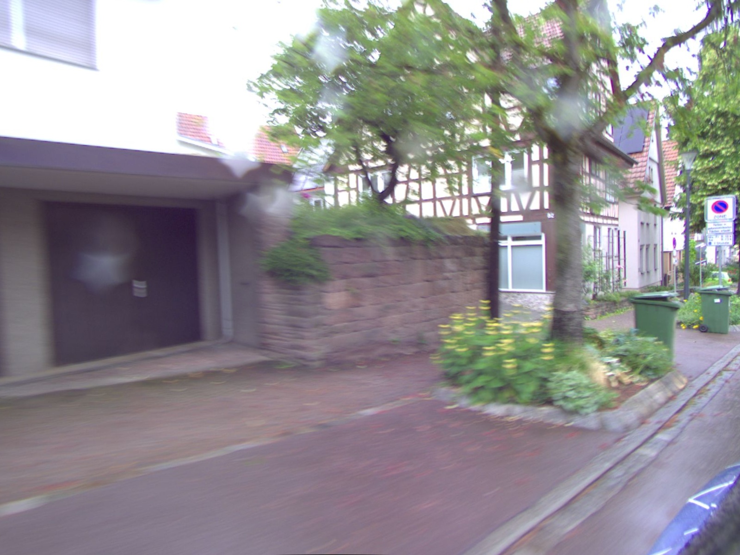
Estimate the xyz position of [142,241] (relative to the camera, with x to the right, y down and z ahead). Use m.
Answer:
(-3.70, -0.56, 7.21)

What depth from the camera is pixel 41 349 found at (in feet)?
20.3

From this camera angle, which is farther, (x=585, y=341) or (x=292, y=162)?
(x=585, y=341)

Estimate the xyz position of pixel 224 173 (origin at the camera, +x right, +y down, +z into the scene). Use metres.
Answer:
(-2.05, -1.42, 6.31)

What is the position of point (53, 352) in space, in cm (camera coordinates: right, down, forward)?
(-453, 104, 627)

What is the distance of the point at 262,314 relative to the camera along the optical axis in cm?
710

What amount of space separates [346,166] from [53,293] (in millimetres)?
4568

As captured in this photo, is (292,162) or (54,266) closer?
(292,162)

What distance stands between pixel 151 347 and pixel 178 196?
251 cm

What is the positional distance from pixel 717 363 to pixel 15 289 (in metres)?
10.6

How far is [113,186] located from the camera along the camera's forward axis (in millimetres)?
6445

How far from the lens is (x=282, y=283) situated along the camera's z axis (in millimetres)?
6720

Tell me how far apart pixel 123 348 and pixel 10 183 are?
8.95 ft

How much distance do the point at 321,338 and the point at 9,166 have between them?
429 cm

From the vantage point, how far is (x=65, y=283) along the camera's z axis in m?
6.35

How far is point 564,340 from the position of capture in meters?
6.10

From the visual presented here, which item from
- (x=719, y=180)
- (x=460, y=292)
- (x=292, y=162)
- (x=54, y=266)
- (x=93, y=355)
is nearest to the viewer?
(x=292, y=162)

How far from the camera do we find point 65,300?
6.35 m

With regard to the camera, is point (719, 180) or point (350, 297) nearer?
point (350, 297)

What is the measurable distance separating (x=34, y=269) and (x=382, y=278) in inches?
200

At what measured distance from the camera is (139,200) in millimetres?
7215

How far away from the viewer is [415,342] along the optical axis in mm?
7971

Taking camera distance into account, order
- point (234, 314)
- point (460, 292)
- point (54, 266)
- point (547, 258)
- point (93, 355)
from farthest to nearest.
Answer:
point (547, 258) > point (460, 292) > point (234, 314) > point (93, 355) > point (54, 266)
